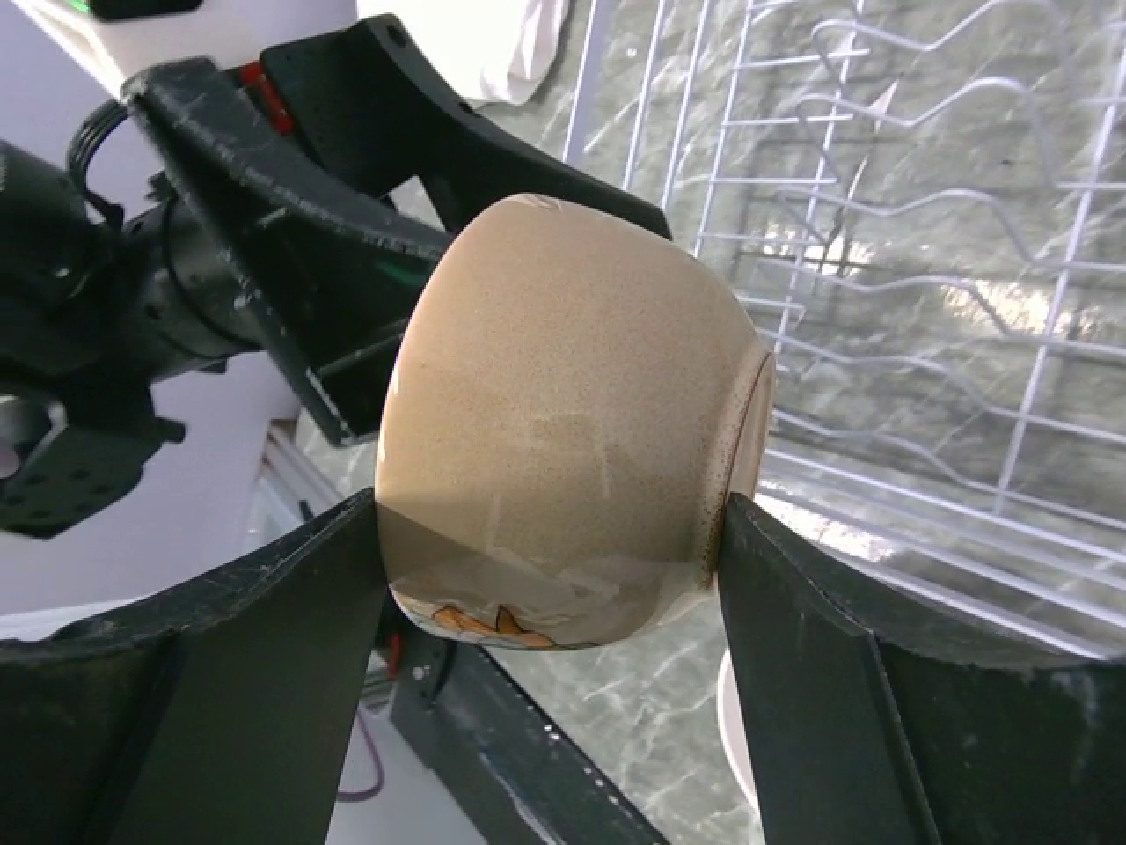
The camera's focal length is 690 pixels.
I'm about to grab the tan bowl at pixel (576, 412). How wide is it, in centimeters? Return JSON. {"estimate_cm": 7.6}
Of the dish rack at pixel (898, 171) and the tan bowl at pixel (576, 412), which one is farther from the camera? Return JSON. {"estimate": "dish rack"}
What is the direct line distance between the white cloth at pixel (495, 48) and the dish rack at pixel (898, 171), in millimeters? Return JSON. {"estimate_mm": 293}
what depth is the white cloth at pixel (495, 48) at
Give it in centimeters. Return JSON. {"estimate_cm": 47.7}
